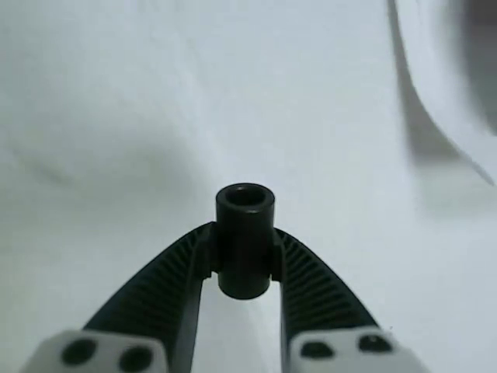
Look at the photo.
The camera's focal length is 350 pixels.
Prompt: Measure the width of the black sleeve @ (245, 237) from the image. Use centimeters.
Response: 2 centimeters.

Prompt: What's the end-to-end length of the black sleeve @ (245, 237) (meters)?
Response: 0.04 meters.

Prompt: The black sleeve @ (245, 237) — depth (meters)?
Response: 0.12 meters.

